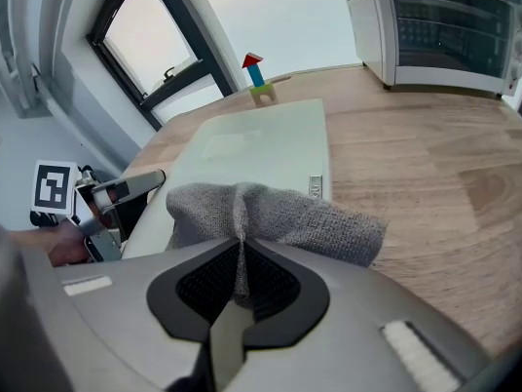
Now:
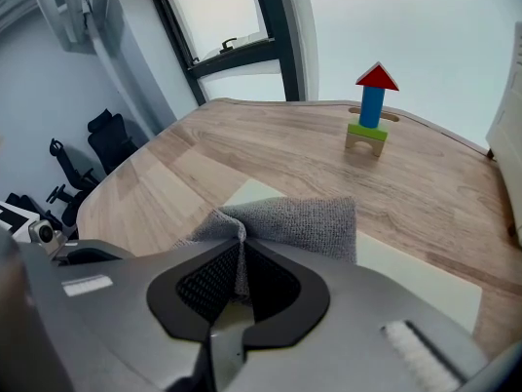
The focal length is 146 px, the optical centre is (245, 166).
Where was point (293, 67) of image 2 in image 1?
[223, 76]
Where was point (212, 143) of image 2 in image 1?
[180, 137]
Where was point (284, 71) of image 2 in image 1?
[218, 81]
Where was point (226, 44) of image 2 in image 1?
[167, 74]
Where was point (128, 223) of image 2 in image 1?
hidden
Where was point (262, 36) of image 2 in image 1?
[193, 60]
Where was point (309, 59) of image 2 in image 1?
[232, 66]
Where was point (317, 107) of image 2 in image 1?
[241, 93]
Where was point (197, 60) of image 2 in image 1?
[146, 95]
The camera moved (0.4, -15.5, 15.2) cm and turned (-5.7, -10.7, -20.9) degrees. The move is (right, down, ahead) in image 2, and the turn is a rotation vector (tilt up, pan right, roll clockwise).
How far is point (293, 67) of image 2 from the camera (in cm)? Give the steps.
Match in image 1: (223, 76)
Lens distortion: too large to triangulate
Depth by eye ≈ 55.7 cm
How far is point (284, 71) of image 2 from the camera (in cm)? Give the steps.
Match in image 1: (218, 81)
Lens distortion: too large to triangulate
Depth by eye ≈ 59.6 cm
